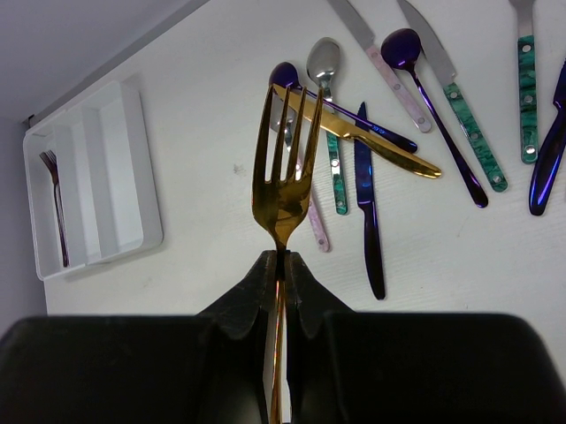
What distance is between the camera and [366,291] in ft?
1.228

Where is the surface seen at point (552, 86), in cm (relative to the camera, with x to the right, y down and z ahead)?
(24.2, -11.1, 30.6)

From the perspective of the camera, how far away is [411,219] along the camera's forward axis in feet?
1.170

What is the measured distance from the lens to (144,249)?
515 millimetres

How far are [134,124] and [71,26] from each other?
17.4 centimetres

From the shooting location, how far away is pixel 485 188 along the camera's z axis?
327 millimetres

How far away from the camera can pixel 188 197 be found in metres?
0.497

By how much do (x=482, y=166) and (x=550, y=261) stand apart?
3.95 inches

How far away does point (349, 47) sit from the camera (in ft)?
1.298

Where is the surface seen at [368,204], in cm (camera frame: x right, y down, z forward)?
(9.5, -0.7, 37.4)

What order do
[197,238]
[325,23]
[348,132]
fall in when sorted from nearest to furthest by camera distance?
[348,132], [325,23], [197,238]

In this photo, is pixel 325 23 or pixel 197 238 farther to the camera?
pixel 197 238

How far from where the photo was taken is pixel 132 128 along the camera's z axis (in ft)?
1.709

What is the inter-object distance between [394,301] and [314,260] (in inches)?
3.85

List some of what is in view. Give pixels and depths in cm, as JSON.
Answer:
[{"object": "tray", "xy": [133, 176], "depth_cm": 49.8}, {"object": "gold fork", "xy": [281, 201], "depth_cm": 15.0}, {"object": "gold knife", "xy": [354, 132], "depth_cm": 37.9}, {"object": "dark blue knife", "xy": [369, 212], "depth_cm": 37.3}, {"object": "purple fork", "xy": [57, 212], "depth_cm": 63.2}]

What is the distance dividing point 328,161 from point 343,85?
3.48 inches

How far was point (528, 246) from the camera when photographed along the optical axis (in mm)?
309

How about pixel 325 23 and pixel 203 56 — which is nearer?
pixel 325 23
